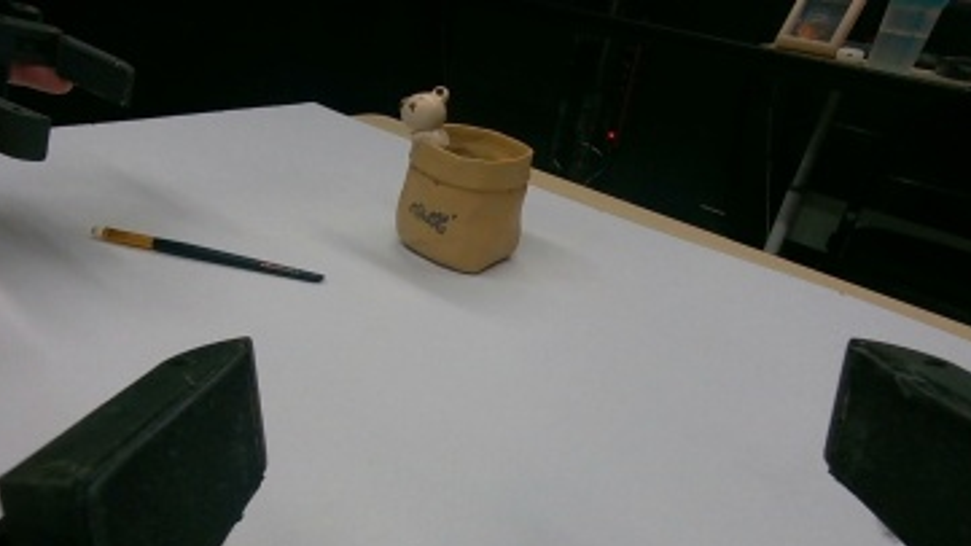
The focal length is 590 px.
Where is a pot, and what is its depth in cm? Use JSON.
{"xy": [463, 195], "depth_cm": 35.5}
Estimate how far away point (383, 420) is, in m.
0.26
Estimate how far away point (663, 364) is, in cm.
32.3
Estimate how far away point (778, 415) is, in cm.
29.7
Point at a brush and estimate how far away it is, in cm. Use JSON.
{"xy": [205, 254], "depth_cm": 35.3}
